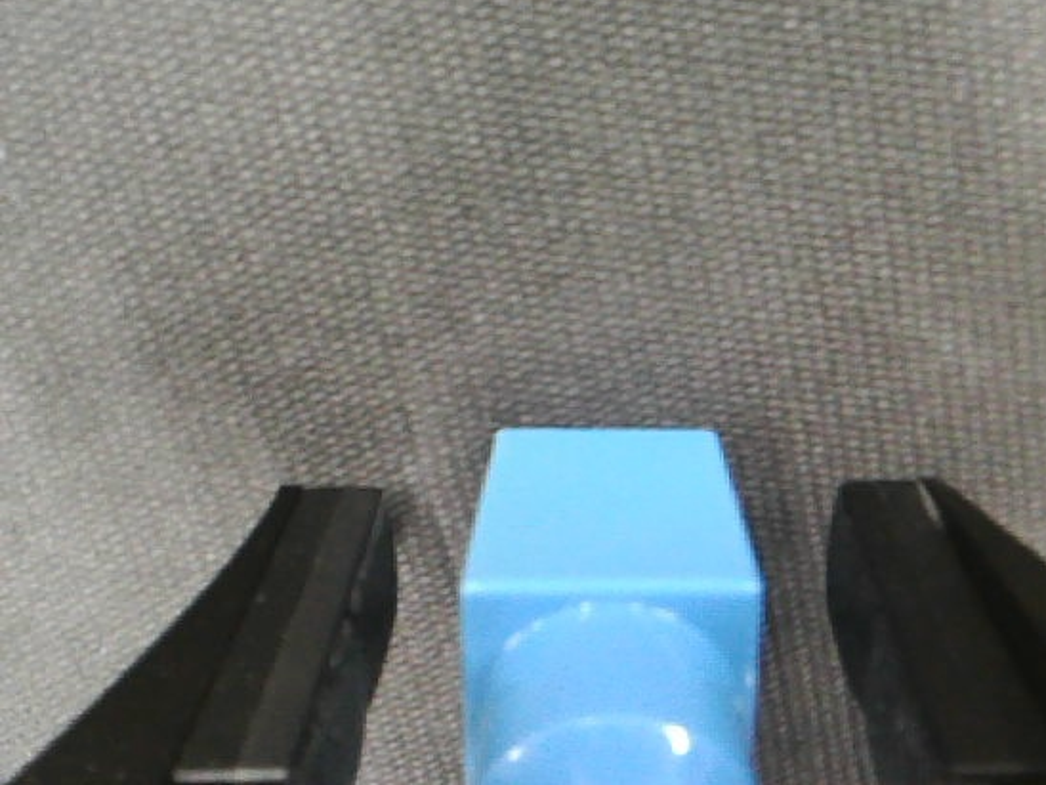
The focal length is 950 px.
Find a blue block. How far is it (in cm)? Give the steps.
Position in the image: (613, 585)
Edges: (460, 606), (762, 606)
Apparent size = 762 - 460 = 302 px
Physical size ~ 3.0 cm
Distance from the camera = focal length * physical size / apparent size = 950 * 3.0 / 302 = 9.4 cm
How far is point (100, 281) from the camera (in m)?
0.120
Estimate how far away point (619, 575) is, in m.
0.095
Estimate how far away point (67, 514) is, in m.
0.131
